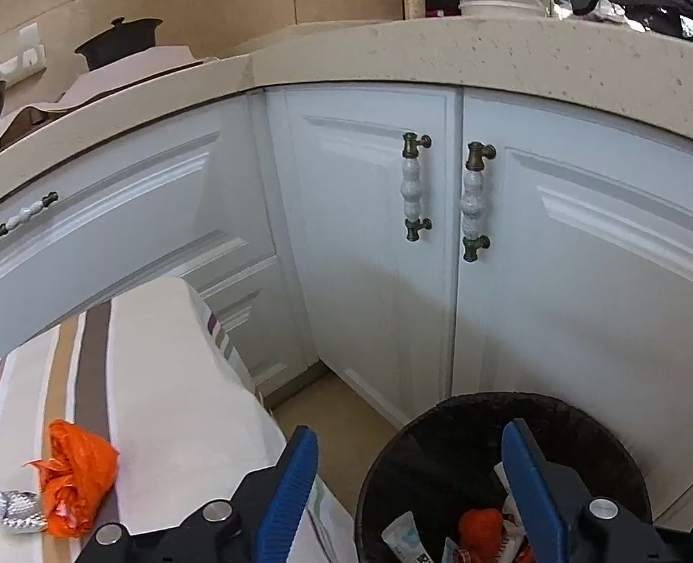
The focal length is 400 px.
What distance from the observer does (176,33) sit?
2.871ft

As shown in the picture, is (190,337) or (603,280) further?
(603,280)

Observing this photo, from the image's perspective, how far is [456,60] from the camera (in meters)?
0.27

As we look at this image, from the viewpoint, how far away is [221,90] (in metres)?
0.54

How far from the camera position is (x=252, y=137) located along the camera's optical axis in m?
0.63

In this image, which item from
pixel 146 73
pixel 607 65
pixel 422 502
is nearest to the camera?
pixel 607 65

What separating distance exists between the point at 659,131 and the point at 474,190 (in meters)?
0.17

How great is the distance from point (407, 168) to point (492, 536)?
14.88 inches

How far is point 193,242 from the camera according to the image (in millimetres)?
640

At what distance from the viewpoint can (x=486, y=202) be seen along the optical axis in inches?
13.66

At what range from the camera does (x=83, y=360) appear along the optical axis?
24.8 cm

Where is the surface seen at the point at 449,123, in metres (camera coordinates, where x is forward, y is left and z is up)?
(0.339, -0.090, 0.150)

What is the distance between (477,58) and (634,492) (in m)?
0.40

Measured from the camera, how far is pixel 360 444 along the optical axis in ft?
2.63

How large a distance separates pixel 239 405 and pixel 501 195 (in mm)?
277

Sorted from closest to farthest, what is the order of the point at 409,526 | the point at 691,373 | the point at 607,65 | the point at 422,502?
1. the point at 607,65
2. the point at 691,373
3. the point at 409,526
4. the point at 422,502

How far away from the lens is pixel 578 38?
0.606 feet

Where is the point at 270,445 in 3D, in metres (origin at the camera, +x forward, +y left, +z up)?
(0.187, 0.041, -0.082)

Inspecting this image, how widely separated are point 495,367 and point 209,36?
1.12 meters

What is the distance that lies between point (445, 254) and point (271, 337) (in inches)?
20.15

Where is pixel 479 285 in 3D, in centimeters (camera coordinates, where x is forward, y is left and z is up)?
(40.3, -14.1, -0.3)

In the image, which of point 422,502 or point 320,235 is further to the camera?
point 320,235

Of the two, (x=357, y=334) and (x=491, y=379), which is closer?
(x=491, y=379)
